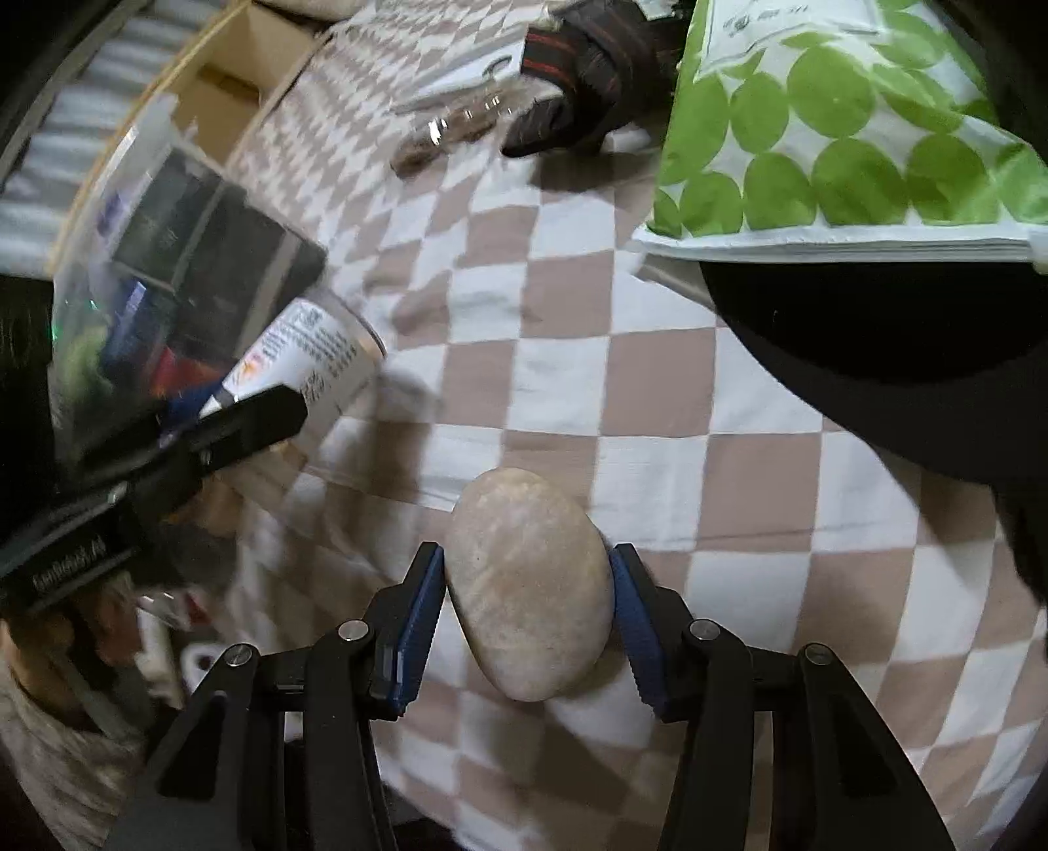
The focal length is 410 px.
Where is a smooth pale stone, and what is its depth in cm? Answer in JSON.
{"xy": [525, 560], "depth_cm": 10.3}
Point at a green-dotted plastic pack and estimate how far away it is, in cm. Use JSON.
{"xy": [758, 161], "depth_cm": 5.9}
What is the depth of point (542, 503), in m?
0.109
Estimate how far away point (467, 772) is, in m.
0.143
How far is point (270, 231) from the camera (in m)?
0.231
